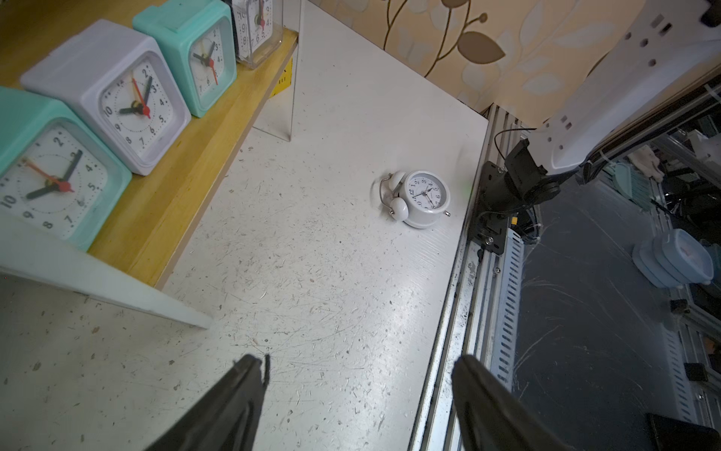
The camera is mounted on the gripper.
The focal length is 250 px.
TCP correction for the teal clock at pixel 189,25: left 11.1 centimetres; up 12.3 centimetres
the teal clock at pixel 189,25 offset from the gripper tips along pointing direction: 13.8 centimetres
